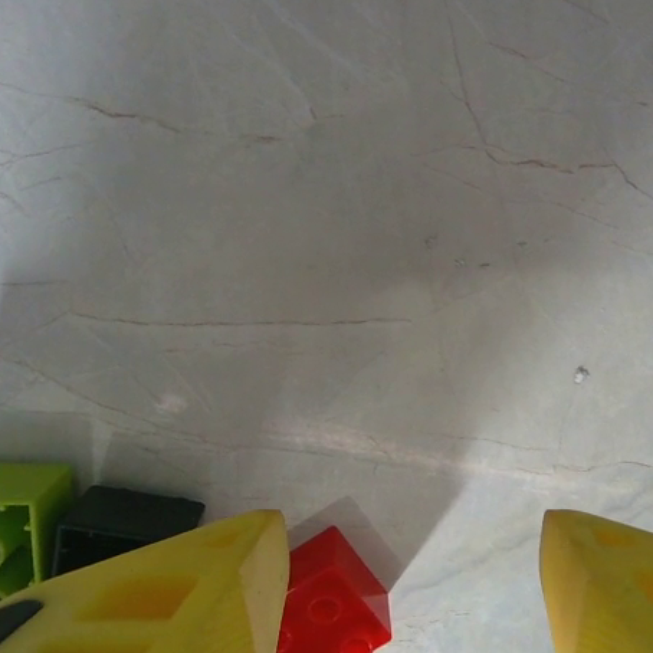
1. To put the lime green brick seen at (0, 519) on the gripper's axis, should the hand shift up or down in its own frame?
Down.
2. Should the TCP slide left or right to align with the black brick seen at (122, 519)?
Left.
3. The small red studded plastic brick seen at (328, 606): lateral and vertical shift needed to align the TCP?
Left 2.3 cm / down 6.9 cm.
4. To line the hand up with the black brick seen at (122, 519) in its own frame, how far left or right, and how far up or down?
Left 7.4 cm / down 3.6 cm.
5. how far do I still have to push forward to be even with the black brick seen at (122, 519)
About 4.0 cm.
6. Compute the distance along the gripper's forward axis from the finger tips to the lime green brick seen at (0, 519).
About 3.8 cm.
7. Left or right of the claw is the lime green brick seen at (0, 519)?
Left.
